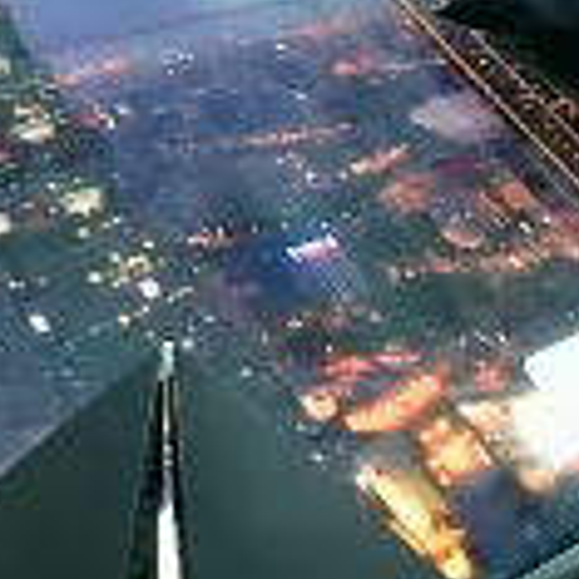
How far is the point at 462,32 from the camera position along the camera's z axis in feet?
2.78

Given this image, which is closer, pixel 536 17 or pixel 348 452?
pixel 348 452

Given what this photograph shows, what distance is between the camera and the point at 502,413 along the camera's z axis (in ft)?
2.12

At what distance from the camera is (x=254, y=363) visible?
60.9 centimetres

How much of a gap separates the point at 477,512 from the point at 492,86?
0.33 m

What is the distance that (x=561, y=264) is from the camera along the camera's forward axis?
2.433ft

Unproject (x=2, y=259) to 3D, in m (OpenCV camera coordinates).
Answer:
(-0.143, -0.014, 0.586)

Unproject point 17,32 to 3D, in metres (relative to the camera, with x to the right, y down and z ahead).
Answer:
(-0.161, -0.153, 0.689)

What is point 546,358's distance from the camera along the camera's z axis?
68.3 centimetres

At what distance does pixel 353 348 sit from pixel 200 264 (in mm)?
92

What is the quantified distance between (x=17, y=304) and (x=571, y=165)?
39.8 cm

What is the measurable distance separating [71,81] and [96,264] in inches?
5.35

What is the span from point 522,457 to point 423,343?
7.9 cm

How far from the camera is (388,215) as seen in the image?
711 mm

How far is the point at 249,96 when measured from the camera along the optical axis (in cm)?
73.1

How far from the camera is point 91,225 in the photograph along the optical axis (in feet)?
2.04

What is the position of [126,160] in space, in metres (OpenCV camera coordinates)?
(-0.091, -0.072, 0.658)

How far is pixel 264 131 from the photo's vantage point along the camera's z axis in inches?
28.31

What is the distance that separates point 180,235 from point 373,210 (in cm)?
12.8
